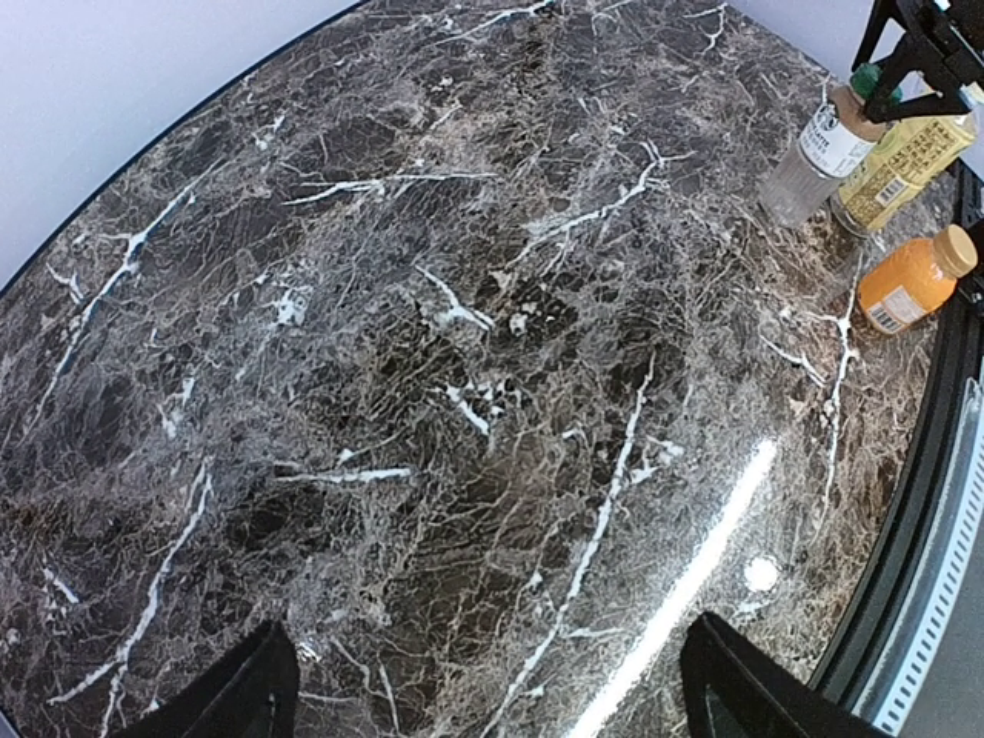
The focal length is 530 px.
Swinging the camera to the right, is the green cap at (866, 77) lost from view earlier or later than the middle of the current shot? Later
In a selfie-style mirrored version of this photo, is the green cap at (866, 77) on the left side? Yes
